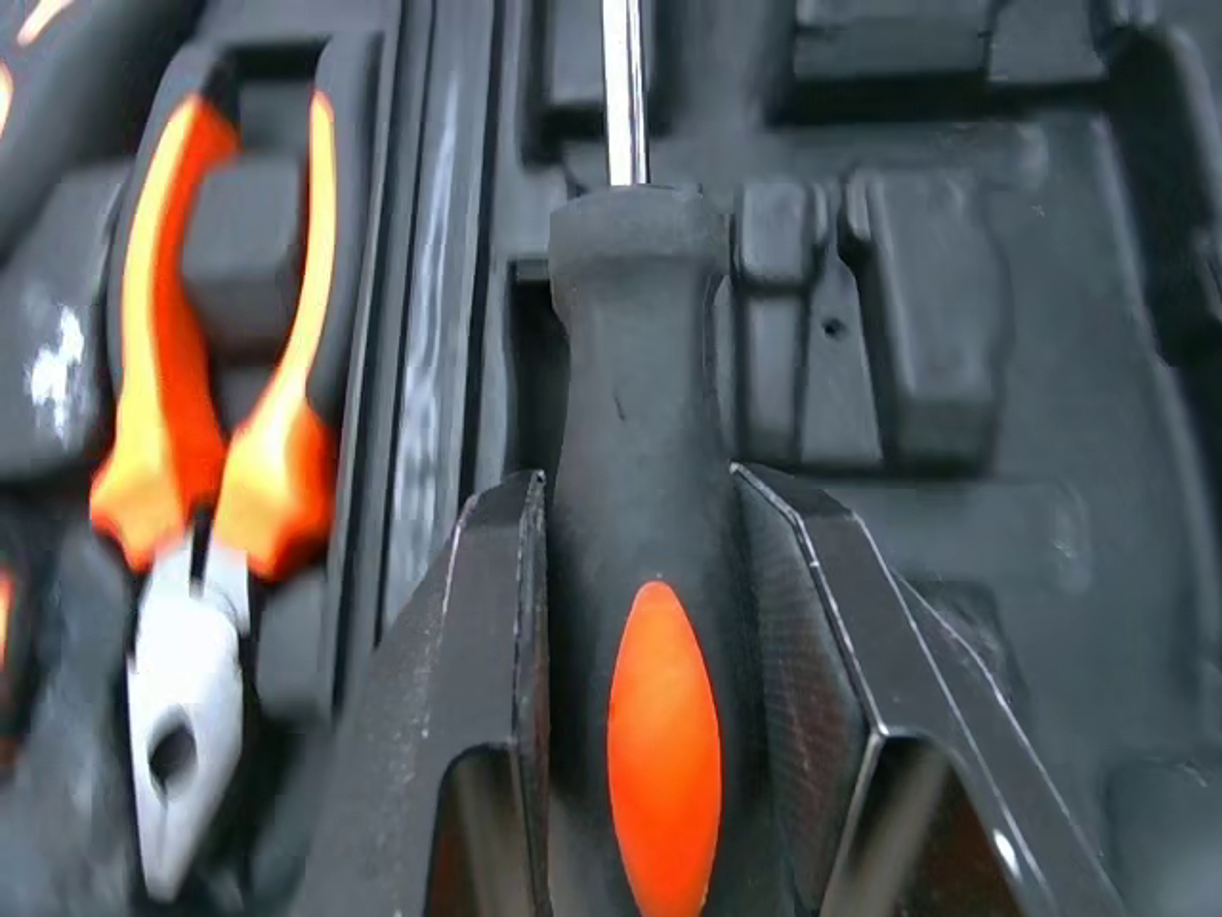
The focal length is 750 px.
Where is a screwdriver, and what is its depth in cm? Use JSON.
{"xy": [655, 696], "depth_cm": 7.0}
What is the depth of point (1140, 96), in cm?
13.1
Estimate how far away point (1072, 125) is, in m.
0.13
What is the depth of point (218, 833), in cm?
12.7
